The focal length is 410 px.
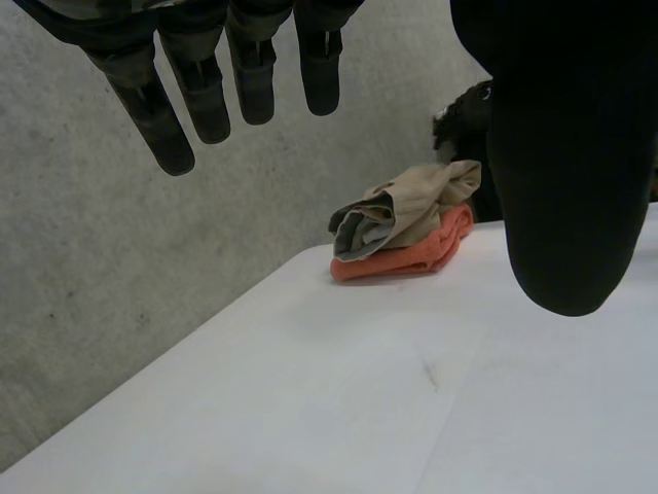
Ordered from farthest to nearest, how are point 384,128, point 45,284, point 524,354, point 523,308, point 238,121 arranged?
point 384,128
point 238,121
point 45,284
point 523,308
point 524,354

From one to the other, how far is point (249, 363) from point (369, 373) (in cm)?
19.5

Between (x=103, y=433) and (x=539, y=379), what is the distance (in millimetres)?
530

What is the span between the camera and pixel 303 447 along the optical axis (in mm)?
374

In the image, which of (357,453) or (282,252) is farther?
(282,252)

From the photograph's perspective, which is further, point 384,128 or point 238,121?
point 384,128

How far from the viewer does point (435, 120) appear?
171.7 cm

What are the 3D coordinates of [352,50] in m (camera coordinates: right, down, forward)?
(0.069, -0.628, 1.264)

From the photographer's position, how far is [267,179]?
3.112ft

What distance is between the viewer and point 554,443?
29.0 cm

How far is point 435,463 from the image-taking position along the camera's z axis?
0.309m

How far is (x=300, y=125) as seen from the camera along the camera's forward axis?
41.46 inches

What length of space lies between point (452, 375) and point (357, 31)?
1230 mm

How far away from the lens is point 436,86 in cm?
175.2

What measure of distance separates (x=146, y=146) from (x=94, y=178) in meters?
0.114

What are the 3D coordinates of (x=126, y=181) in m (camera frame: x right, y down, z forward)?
(-0.352, -0.119, 0.695)

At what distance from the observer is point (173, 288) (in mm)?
745

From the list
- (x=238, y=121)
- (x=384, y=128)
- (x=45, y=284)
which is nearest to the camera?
(x=45, y=284)

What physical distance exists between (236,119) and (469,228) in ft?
1.790

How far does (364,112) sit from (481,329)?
3.273ft

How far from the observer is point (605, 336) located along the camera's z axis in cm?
37.0

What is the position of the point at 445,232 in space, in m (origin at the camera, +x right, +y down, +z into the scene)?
(0.177, -0.028, 0.617)

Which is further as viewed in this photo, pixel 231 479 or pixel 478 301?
pixel 478 301
